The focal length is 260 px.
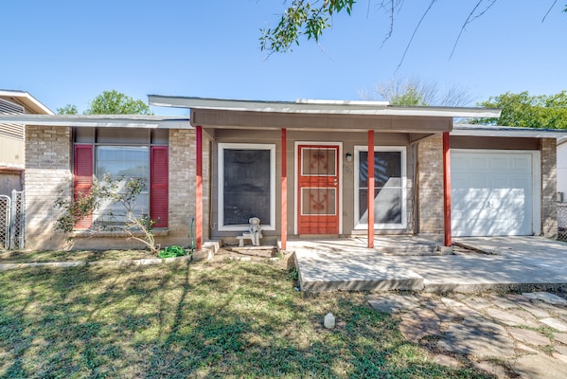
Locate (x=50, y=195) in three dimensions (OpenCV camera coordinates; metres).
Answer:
(-5.04, 0.14, 5.80)

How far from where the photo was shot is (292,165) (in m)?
6.05

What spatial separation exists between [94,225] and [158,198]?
142cm

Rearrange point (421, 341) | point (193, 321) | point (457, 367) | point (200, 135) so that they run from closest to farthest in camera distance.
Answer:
point (457, 367)
point (421, 341)
point (193, 321)
point (200, 135)

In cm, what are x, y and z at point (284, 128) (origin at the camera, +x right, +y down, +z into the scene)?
(3, -111, 477)

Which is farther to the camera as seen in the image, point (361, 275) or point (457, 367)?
point (361, 275)

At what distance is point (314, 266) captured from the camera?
389 cm

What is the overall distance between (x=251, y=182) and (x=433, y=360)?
15.7 ft

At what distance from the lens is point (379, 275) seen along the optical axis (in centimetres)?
348

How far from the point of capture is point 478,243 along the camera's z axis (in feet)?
18.3

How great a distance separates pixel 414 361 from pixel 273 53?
373 centimetres

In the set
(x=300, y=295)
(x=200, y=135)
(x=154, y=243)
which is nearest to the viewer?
(x=300, y=295)

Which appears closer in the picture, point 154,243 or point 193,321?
point 193,321

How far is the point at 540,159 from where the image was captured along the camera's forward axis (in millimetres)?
6334

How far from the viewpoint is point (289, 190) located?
19.7ft

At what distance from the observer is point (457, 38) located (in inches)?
113

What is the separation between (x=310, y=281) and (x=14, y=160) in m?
13.0

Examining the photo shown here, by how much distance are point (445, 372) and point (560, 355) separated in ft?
3.45

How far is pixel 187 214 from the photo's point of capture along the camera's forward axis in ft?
19.5

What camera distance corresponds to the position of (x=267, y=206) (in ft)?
19.9

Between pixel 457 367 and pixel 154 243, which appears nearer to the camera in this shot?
pixel 457 367

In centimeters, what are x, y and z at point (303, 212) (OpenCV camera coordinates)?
(47, 54, 605)

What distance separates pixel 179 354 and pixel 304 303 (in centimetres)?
141
